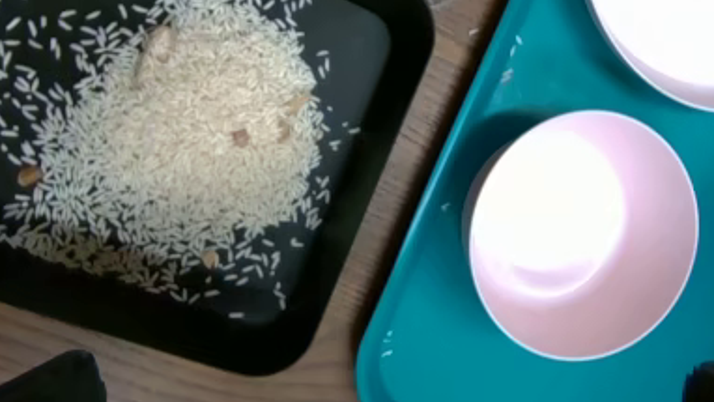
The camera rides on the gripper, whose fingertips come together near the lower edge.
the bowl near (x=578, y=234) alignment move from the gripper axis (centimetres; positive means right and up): [9.8, -10.2]
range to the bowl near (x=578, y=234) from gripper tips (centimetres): 25.1
